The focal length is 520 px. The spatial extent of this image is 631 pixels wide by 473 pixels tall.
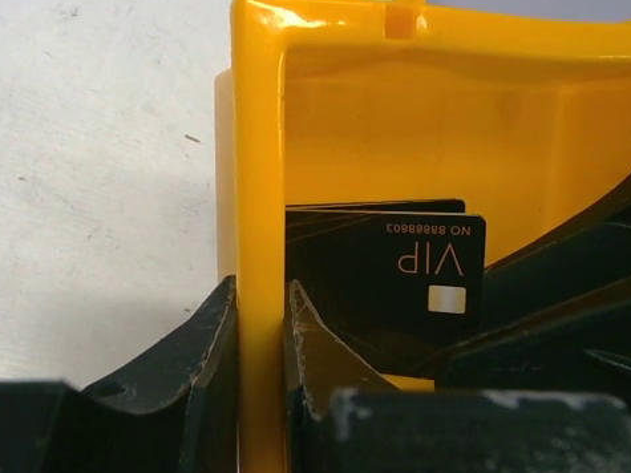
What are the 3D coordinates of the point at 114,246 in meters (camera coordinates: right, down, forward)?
(-0.123, 0.006, 0.313)

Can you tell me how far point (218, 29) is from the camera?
1.467 ft

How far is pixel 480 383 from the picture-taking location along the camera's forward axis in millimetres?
134

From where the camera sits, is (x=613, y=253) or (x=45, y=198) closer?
(x=613, y=253)

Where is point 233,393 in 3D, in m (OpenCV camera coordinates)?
(-0.018, 0.034, 0.111)

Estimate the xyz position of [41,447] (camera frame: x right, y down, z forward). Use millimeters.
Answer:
(-18, 14, 33)

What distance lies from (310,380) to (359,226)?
0.112 m

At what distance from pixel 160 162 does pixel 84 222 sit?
2.85 inches

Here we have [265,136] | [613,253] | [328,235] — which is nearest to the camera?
[265,136]

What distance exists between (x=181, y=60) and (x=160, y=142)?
3.40 inches

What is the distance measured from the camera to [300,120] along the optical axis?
185 mm

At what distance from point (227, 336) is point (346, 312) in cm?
9.4

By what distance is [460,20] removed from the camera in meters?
0.120

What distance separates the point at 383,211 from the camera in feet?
0.615

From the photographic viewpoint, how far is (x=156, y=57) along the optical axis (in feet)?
1.290

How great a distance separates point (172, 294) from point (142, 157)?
0.099 meters

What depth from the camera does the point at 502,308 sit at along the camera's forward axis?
17.0cm

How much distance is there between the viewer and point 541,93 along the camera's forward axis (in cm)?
20.8

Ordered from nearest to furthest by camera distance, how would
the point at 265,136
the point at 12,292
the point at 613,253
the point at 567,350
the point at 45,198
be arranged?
the point at 265,136 → the point at 567,350 → the point at 613,253 → the point at 12,292 → the point at 45,198

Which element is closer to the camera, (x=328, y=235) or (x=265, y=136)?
(x=265, y=136)

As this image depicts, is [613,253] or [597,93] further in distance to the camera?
[597,93]

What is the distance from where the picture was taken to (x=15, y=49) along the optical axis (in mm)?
328

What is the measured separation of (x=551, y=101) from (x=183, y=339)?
0.590 feet
